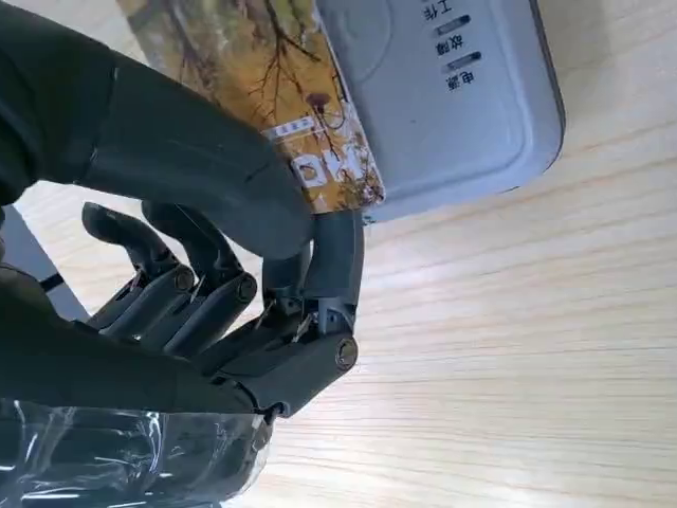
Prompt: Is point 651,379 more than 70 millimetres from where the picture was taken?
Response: Yep

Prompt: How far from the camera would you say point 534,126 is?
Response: Estimated at 102 millimetres.

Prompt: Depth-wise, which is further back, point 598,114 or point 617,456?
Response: Point 617,456 is the farther one.

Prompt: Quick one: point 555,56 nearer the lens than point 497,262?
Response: Yep

